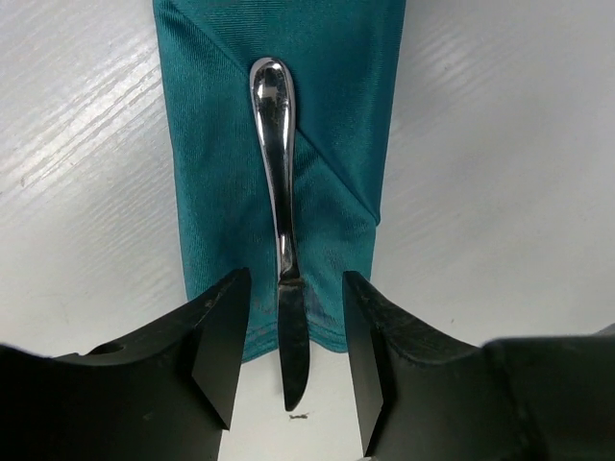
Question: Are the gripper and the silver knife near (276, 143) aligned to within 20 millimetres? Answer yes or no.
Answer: no

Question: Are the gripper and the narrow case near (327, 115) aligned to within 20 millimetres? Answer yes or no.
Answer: no

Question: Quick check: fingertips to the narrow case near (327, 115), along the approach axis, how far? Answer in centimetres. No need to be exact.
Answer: 5 centimetres

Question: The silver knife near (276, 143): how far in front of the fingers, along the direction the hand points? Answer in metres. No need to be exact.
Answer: 0.05 metres

